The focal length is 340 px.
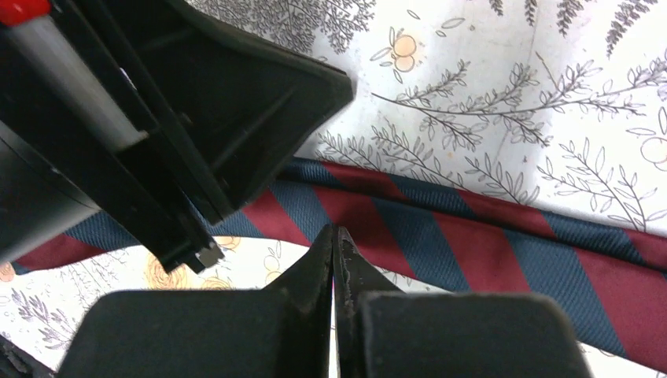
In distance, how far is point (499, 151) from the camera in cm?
14.3

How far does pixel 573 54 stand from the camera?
132 mm

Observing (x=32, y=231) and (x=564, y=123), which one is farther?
(x=564, y=123)

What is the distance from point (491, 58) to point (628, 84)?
5.0 cm

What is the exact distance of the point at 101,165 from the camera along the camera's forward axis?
0.075 m

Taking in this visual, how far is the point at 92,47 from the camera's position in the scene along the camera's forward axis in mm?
65

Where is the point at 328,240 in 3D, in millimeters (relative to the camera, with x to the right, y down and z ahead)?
(-3, 17, 122)

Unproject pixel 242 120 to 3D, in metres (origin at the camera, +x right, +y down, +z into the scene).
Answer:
(-0.033, -0.026, 0.120)

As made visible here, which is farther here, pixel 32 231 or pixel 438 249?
pixel 438 249

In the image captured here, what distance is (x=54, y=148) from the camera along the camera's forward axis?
0.067 meters

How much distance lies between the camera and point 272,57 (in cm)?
11.5

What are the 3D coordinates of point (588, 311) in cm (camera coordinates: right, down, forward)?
(9.2, 4.3, 12.3)

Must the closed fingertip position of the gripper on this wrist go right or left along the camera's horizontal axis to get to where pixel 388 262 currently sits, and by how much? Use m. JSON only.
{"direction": "right", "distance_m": 0.023}

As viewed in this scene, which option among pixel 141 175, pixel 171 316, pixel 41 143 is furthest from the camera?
pixel 141 175

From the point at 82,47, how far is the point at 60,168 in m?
0.025

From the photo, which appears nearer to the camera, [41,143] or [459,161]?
[41,143]

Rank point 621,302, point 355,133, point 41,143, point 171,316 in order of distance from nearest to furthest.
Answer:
point 171,316 < point 41,143 < point 621,302 < point 355,133

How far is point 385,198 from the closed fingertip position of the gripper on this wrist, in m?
0.028

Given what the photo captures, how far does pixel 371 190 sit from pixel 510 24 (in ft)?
0.293

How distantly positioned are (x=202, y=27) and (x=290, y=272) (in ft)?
0.227

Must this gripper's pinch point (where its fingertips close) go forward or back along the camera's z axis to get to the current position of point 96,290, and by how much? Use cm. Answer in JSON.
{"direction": "forward", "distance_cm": 8.8}

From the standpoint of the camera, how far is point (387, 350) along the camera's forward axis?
0.030 meters

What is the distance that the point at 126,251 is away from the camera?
0.224m

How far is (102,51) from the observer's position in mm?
66

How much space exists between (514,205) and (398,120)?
0.202ft

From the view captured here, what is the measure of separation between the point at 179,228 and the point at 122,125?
0.034 m

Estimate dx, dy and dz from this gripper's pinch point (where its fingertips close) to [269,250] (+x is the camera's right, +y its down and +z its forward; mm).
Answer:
(-36, 13, 36)
